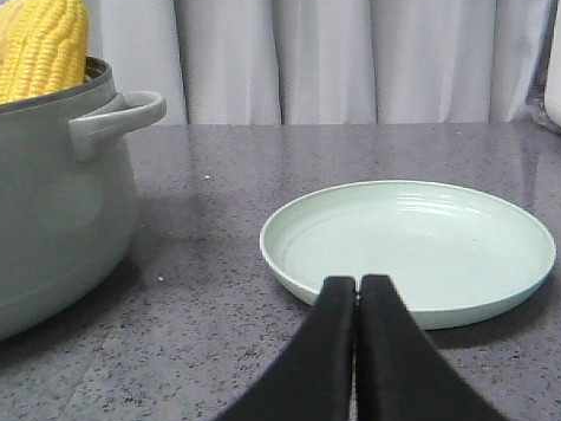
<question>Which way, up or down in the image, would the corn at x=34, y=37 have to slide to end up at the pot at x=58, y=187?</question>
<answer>Down</answer>
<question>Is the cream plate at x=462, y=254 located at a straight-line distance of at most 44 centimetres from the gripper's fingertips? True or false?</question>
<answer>True</answer>
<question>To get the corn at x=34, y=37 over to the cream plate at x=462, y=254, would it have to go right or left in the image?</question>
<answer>Right</answer>
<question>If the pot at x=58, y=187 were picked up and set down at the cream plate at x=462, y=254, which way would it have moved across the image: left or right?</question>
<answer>Right</answer>
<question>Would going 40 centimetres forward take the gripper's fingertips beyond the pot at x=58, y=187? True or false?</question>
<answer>True</answer>
